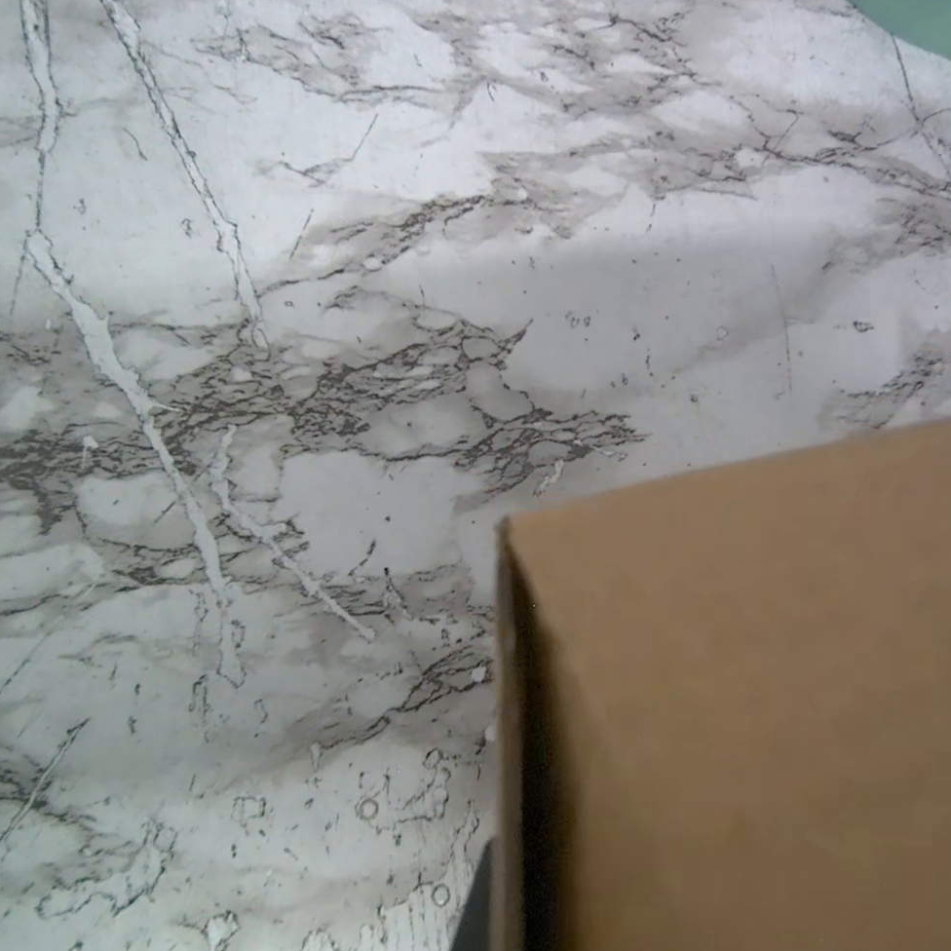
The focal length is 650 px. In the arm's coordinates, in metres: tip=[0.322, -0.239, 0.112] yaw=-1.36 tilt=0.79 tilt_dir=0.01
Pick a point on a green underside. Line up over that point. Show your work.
Green underside: at (947, 23)
Spot straight below the gripper: (445, 804)
Gap right in the image ≈ 0.226 m
Gap up in the image ≈ 0.319 m
Image right, in the arm's axes = (cos(yaw), sin(yaw)) = (cos(-1.36), sin(-1.36)) = (0.209, -0.978)
Image up, in the arm's axes = (-sin(yaw), cos(yaw)) = (0.978, 0.209)
Move = gap right × image right + gap up × image up = 0.226 × (0.209, -0.978) + 0.319 × (0.978, 0.209) = (0.359, -0.154) m
Goal = tip + move = (0.322, -0.239) + (0.359, -0.154) = (0.681, -0.393) m
Distance to move = √(0.359² + (-0.154)²) = 0.391 m
Lined up before moving (within 0.02 m)? 0.391 ≥ 0.02, so no
